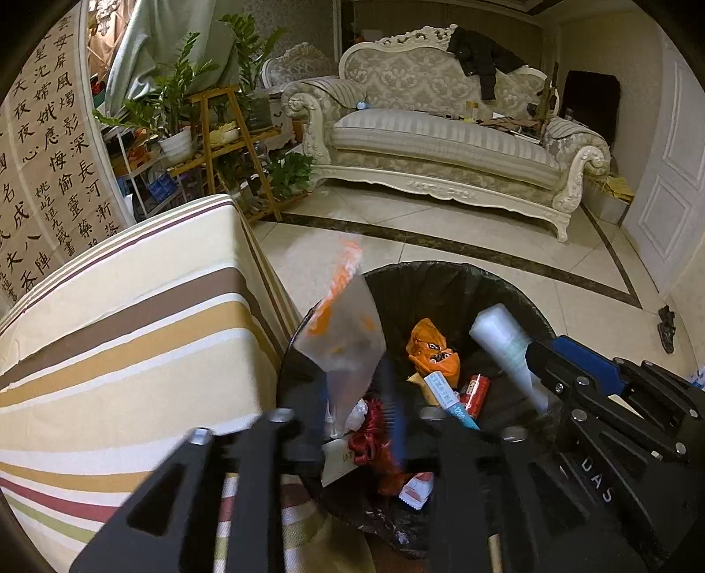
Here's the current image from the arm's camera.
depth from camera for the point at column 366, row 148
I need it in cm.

Its depth is about 126.6 cm.

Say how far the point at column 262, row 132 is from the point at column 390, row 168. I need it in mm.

approx 694 mm

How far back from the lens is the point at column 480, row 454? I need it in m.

Approximately 0.060 m.

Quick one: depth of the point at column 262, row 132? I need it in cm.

The camera is 101.7 cm from the point at column 262, row 132.

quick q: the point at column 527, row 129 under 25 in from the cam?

no

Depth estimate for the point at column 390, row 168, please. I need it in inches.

The camera is 52.8 in from the point at column 390, row 168.

